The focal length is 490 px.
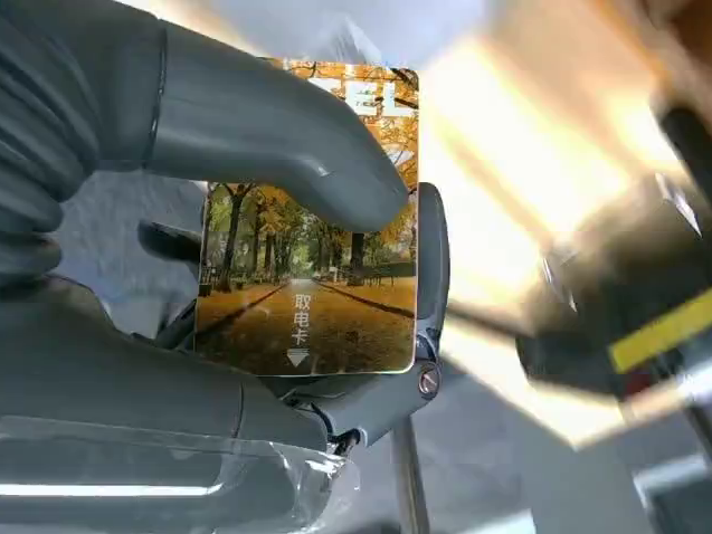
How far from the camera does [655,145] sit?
25.5 cm

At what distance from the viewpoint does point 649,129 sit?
249 millimetres

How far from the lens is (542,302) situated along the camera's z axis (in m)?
0.346

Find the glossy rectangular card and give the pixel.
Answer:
(307, 278)

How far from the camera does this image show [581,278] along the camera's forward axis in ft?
1.018

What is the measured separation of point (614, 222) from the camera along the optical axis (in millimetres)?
300

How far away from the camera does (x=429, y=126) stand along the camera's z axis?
0.810 ft
